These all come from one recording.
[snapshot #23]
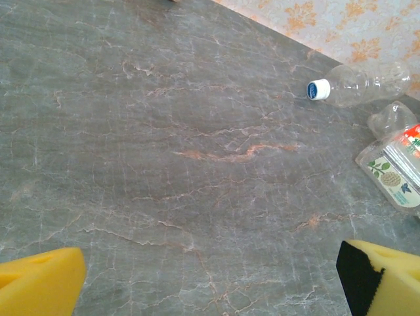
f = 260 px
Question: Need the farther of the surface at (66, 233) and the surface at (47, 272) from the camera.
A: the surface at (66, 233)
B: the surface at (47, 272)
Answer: A: the surface at (66, 233)

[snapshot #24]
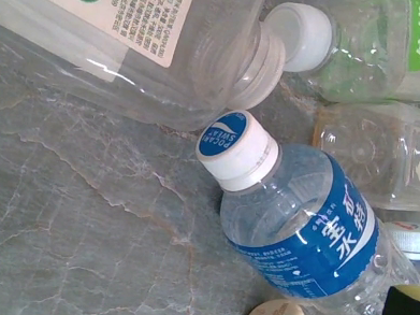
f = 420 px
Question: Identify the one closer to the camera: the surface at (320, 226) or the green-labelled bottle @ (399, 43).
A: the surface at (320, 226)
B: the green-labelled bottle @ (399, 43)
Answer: A: the surface at (320, 226)

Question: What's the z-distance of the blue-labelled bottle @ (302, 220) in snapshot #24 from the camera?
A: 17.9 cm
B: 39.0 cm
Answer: A: 17.9 cm

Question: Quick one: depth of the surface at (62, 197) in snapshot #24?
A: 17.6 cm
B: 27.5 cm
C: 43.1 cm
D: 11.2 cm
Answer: A: 17.6 cm

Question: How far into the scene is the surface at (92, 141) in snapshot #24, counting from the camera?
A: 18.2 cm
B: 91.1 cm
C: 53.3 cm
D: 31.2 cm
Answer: A: 18.2 cm

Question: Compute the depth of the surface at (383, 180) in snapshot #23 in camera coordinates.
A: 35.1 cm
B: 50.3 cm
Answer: A: 35.1 cm

